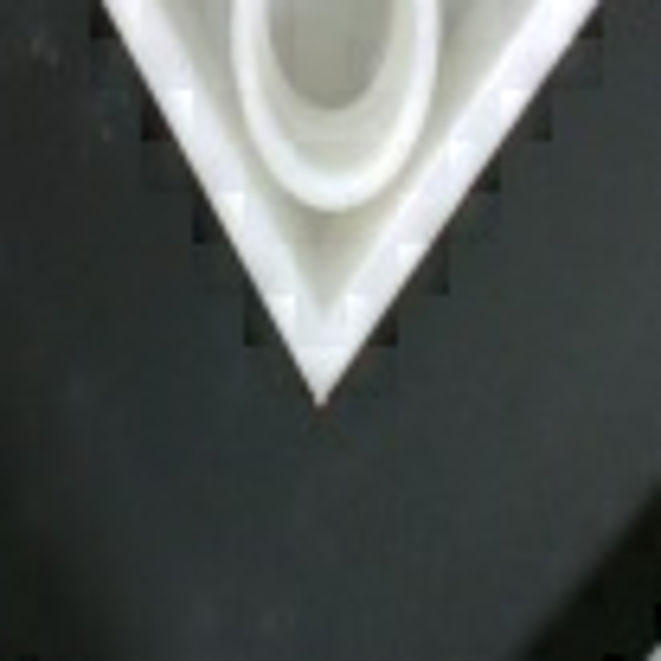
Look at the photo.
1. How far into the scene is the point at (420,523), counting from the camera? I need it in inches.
8.0 inches
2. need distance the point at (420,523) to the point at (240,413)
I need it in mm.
38 millimeters
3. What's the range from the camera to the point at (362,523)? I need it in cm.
20.3 centimeters
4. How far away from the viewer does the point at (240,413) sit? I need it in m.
0.197 meters
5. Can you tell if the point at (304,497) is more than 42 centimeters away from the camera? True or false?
false
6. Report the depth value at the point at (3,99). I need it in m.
0.182 meters
